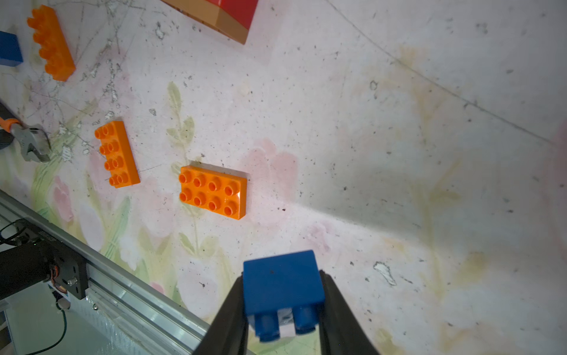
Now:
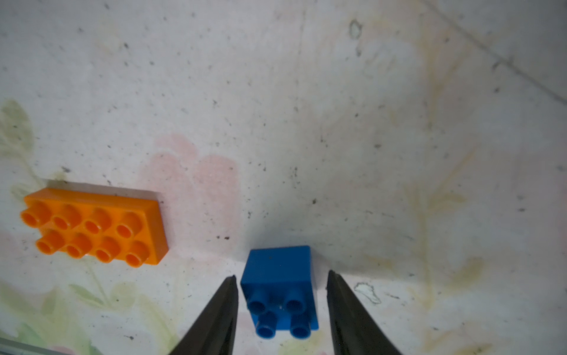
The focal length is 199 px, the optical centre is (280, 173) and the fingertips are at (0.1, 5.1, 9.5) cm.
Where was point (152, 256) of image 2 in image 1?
[238, 212]
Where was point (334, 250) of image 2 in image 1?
[358, 229]
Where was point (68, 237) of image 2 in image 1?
[196, 192]
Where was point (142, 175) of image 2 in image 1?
[242, 161]
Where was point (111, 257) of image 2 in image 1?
[216, 208]
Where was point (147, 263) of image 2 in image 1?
[233, 217]
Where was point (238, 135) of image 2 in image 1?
[301, 141]
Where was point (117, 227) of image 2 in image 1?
[225, 188]
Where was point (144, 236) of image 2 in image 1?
[236, 198]
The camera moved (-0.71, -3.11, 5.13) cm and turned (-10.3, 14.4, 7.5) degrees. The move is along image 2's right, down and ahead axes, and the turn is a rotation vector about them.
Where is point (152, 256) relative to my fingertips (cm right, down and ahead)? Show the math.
Same point in image 1: (238, 212)
Lens distortion: small
With the camera's turn undone = (238, 212) rotated by (10.3, -14.4, -7.5) degrees = (187, 186)
Parallax in y = 186 - 256 = -70 px
Pixels from centre = 186 - 173 = 13 px
Depth = (focal length · move down - pixels from centre · move ahead) / parallax = (199 · (-3.11) - 13 · 5.13) / (-70) = (-618.89 - 66.69) / (-70) = -685.58 / (-70) = 9.8 cm
Right of the camera ≈ -6.3 cm
Down from the camera ≈ 3.8 cm
From the fingertips = (right, down, depth) - fingertips = (-6.3, 3.8, 9.8) - (0.1, 5.1, 9.5) = (-6.4, -1.3, 0.3) cm
Between the fingers? no
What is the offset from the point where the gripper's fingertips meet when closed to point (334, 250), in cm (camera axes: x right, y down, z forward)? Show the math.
Same point in image 1: (358, 229)
Lens distortion: small
With the camera's turn undone = (358, 229) rotated by (10.3, -14.4, -7.5) degrees = (307, 183)
Parallax in y = 183 - 250 = -67 px
Pixels from centre = 183 - 173 = 10 px
Depth = (focal length · move down - pixels from centre · move ahead) / parallax = (199 · (-3.11) - 10 · 5.13) / (-67) = (-618.89 - 51.3) / (-67) = -670.19 / (-67) = 10.0 cm
Right of the camera ≈ 2.7 cm
Down from the camera ≈ 3.6 cm
From the fingertips = (right, down, depth) - fingertips = (2.7, 3.6, 10.0) - (0.1, 5.1, 9.5) = (2.6, -1.5, 0.5) cm
Between the fingers? maybe
